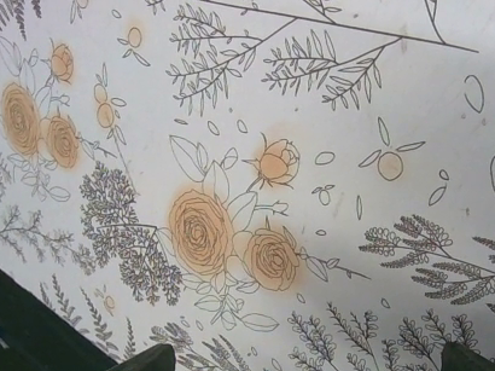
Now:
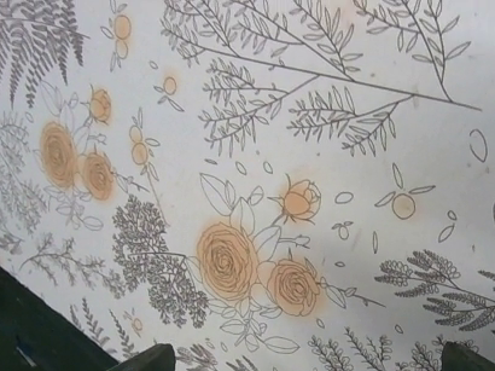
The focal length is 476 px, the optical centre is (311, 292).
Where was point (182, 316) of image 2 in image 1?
[156, 292]
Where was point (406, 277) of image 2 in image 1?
[393, 245]
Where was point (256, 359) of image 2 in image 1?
[233, 338]
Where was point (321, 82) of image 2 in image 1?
[299, 27]
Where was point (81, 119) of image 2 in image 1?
[42, 78]
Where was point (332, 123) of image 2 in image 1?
[311, 74]
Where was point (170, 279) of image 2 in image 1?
[142, 253]
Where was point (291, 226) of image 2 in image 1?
[268, 192]
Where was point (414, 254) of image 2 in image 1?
[402, 220]
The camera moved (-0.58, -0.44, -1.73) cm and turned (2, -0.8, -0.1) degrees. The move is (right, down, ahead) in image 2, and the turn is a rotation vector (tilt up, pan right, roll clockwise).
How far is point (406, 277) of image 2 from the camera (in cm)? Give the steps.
Match in image 1: (393, 245)
Lens distortion: small
Corrected for the turn = (393, 245) rotated by (-2, 0.8, 0.1) degrees = (400, 262)
Parallax in y = 262 - 277 = -15 px
Pixels from centre = 262 - 292 = -30 px
Depth = (focal length * move down - pixels from centre * move ahead) / parallax = (476 * (-0.44) - (-30) * (-1.73)) / (-15) = (-209.44 - 51.9) / (-15) = -261.34 / (-15) = 17.4 cm
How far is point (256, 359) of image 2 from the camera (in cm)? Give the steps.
Match in image 1: (233, 338)
Lens distortion: small
Corrected for the turn = (233, 338) rotated by (-2, 0.8, 0.1) degrees = (239, 355)
Parallax in x = 239 - 256 = -17 px
Pixels from centre = 239 - 311 = -72 px
Depth = (focal length * move right - pixels from centre * move ahead) / parallax = (476 * (-0.58) - (-72) * (-1.73)) / (-17) = (-276.08 - 124.56) / (-17) = -400.64 / (-17) = 23.6 cm
